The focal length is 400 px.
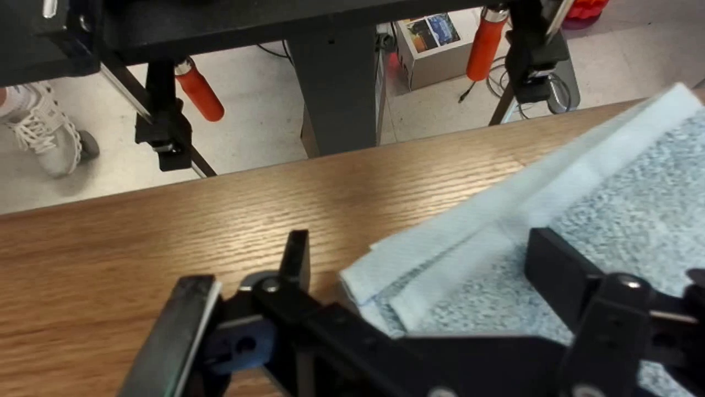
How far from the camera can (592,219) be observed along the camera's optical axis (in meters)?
0.17

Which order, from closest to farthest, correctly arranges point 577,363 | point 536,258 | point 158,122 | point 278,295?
point 577,363 → point 278,295 → point 536,258 → point 158,122

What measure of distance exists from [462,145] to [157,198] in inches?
6.06

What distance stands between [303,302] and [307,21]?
0.609 feet

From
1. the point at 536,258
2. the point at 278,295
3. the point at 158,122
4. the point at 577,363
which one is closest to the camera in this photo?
the point at 577,363

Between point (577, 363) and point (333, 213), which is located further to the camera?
point (333, 213)

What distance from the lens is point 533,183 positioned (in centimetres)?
17.3

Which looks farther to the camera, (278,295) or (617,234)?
(617,234)

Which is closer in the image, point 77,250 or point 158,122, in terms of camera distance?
point 77,250

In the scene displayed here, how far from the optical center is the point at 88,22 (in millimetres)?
218

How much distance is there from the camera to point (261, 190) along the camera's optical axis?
7.84 inches

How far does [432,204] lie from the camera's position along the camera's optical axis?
0.19 m

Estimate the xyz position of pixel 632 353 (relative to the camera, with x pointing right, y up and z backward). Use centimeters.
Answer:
(5.3, -2.9, -7.7)

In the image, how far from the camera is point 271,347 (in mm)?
105

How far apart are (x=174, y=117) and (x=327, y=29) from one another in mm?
121

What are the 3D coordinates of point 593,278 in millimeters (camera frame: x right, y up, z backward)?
(68, -22, -115)

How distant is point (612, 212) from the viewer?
0.554 feet

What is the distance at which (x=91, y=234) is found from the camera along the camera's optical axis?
197mm

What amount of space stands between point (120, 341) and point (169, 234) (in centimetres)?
5.1

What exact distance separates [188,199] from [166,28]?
4.32 inches

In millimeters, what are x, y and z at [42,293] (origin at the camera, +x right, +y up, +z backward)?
(-145, -43, -189)

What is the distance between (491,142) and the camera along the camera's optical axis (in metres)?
0.20

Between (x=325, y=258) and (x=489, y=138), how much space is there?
0.10 meters
